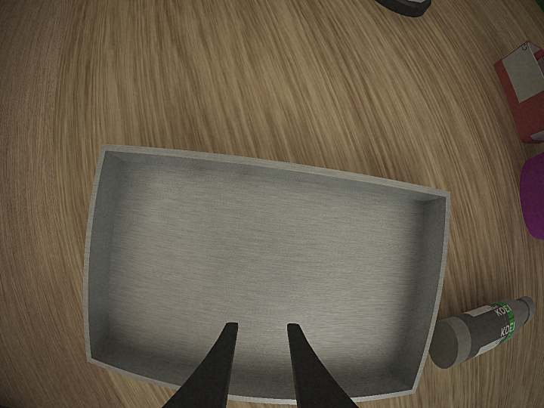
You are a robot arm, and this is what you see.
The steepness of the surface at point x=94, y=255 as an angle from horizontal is 90 degrees.
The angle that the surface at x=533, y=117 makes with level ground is 90 degrees.
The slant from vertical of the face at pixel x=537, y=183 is 5 degrees.
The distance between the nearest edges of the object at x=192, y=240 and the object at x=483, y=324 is 2 cm.
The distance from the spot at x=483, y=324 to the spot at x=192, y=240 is 24 cm.
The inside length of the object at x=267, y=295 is 24 cm.
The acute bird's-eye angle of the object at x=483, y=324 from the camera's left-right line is 1 degree.
